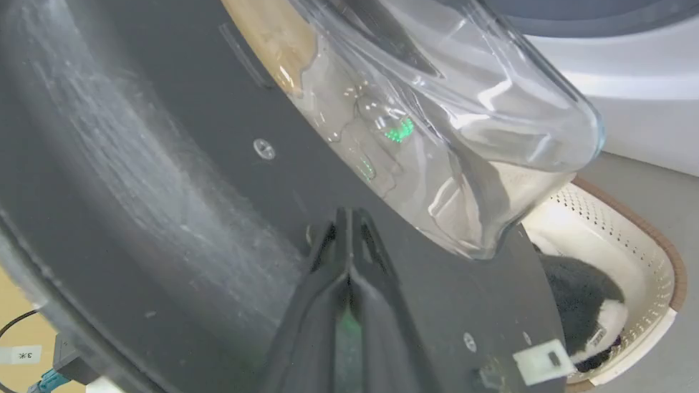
- Which is the more distant of the surface at column 646, row 373 and the surface at column 628, row 112?
= surface at column 646, row 373
- Which is the more distant of the surface at column 622, row 210 and the surface at column 624, row 193?
= surface at column 624, row 193
- Which is the more distant of the surface at column 594, row 16 and the surface at column 682, row 127?
= surface at column 682, row 127
- Please give distance of the surface at column 594, row 16 from the surface at column 628, row 112. Measure in metres.
= 0.148
- I'm wondering how far the surface at column 624, row 193 is from the surface at column 668, row 113. Measure in metres.
= 0.203
- How far is the surface at column 682, row 127 to the surface at column 622, row 210 (metres)?
= 0.107
- What's the depth to the surface at column 668, row 113 (metres)?
= 0.361
